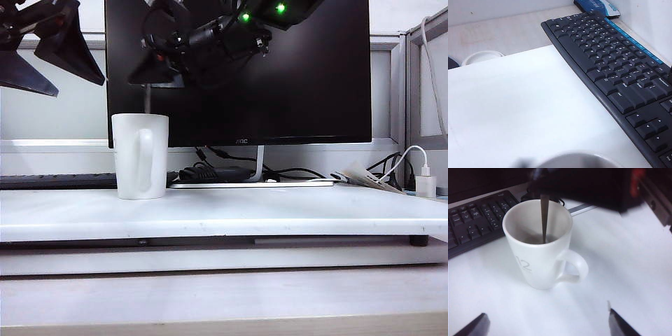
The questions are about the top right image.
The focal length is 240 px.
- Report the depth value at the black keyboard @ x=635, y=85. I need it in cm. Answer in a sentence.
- In this image, the depth of the black keyboard @ x=635, y=85 is roughly 34.9 cm.
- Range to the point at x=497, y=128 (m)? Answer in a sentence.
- The z-distance from the camera to the point at x=497, y=128 is 0.335 m.
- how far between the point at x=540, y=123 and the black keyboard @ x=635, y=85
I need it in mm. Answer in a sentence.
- The distance from the point at x=540, y=123 to the black keyboard @ x=635, y=85 is 150 mm.
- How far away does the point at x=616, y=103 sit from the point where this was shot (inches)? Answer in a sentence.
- The point at x=616, y=103 has a depth from the camera of 12.8 in.
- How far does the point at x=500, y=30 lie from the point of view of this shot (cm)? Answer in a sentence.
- From the viewpoint of this photo, the point at x=500, y=30 is 62.0 cm away.
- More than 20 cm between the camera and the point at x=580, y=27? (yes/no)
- yes
